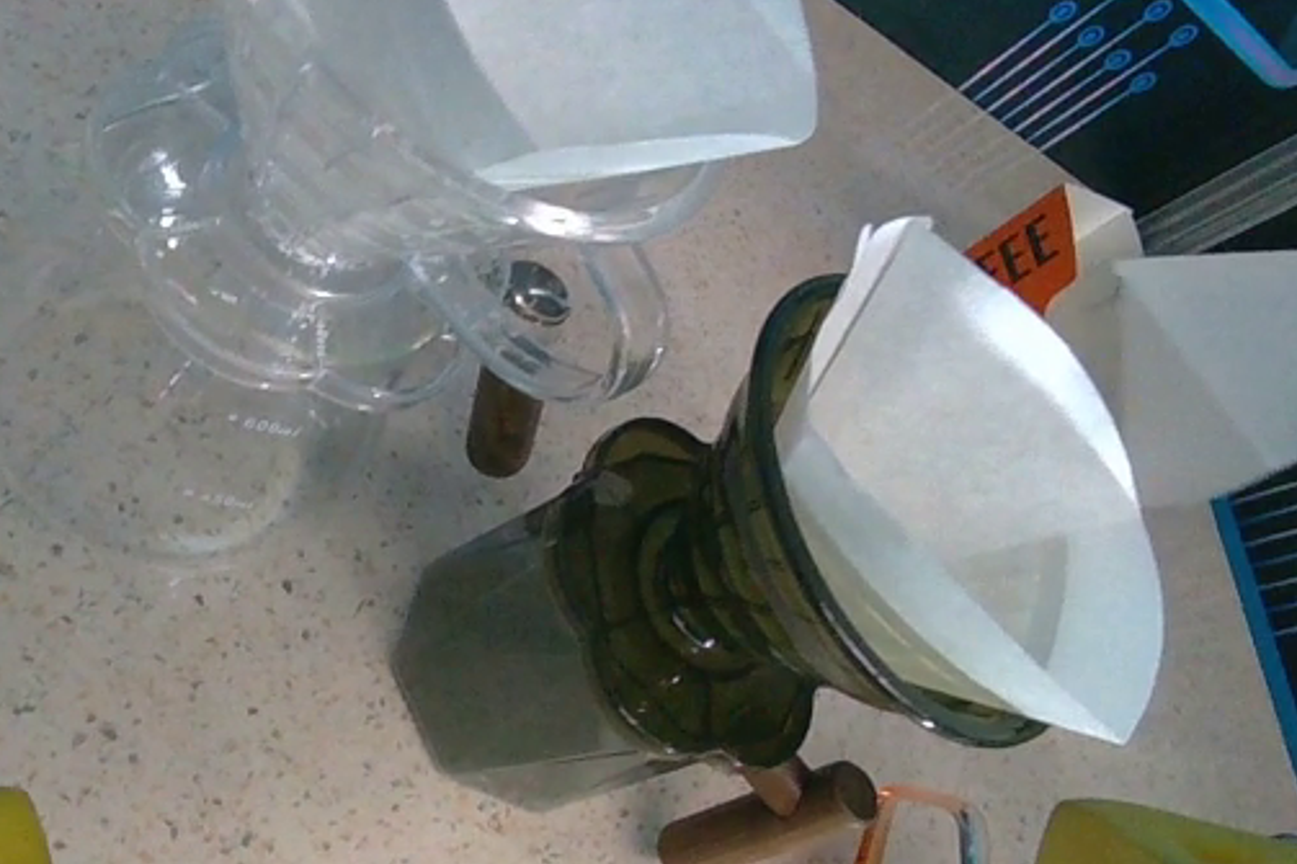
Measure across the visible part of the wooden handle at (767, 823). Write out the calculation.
True span ≈ 1.8 cm
Edge pixels: (756, 794), (778, 852)
Apparent span = sqrt((778 - 756)^2 + (852 - 794)^2) = 62 px
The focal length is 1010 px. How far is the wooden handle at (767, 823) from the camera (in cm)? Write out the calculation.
Depth = focal length * true span / apparent span = 1010 * 1.8 / 62 = 29.3 cm
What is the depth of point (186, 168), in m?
0.207
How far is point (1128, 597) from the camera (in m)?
0.218
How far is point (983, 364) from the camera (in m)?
0.215
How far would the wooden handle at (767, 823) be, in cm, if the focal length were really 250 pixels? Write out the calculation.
Depth = focal length * true span / apparent span = 250 * 1.8 / 62 = 7.3 cm
